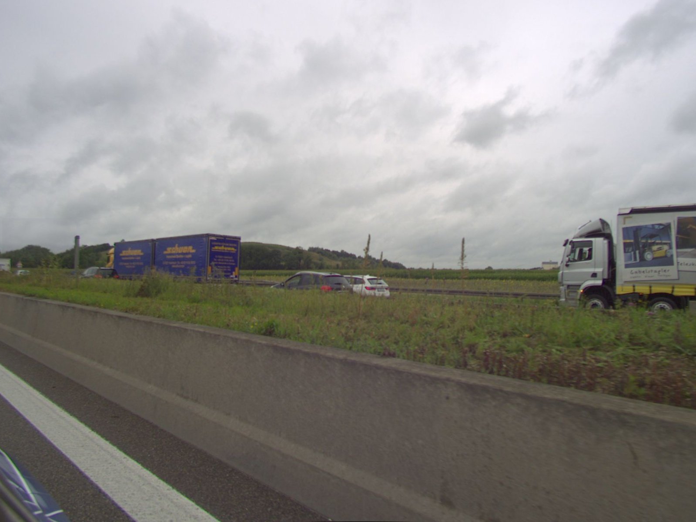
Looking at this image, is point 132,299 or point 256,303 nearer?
point 256,303

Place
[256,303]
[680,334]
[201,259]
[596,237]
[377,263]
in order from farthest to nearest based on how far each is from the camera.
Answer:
[201,259], [596,237], [256,303], [377,263], [680,334]

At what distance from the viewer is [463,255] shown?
4.11 meters

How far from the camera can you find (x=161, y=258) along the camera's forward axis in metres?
33.8

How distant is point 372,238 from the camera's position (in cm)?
469

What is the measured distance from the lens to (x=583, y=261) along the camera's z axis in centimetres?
1606

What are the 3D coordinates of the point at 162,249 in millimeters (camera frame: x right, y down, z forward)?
(-14517, -916, 34462)

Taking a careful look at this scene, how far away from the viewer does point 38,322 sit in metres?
7.62

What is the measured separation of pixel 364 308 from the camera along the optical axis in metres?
5.46

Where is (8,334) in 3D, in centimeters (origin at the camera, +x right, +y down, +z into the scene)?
(-643, 136, 847)

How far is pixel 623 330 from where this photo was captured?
334 cm

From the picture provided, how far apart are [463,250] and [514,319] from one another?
806 mm

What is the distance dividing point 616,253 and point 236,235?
22774mm

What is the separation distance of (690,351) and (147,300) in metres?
7.66

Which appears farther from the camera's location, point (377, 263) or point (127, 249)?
point (127, 249)

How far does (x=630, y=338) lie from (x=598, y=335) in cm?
23

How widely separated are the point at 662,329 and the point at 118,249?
140 feet

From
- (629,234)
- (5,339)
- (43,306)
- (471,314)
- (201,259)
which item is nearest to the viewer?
(471,314)

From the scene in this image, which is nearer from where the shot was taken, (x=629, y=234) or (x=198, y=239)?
(x=629, y=234)

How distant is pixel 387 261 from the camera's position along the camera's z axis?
5.34 metres

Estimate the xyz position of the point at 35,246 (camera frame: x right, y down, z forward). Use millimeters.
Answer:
(-51071, -2351, 72893)

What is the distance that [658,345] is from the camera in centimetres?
293

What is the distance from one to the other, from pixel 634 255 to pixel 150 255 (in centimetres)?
3276
